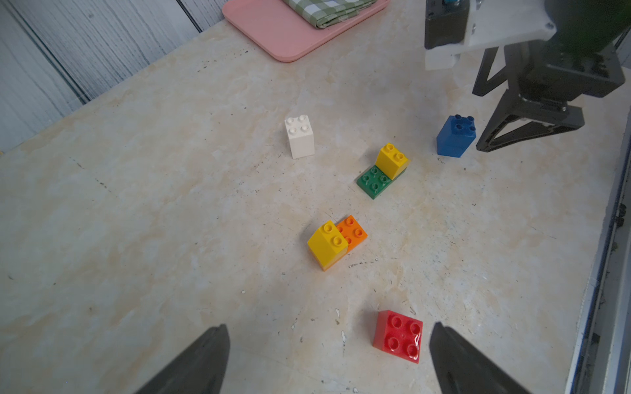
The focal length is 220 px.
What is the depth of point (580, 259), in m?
0.258
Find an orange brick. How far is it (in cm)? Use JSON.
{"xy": [349, 227], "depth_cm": 25.3}
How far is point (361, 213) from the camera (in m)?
0.273
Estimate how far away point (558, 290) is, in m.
0.243
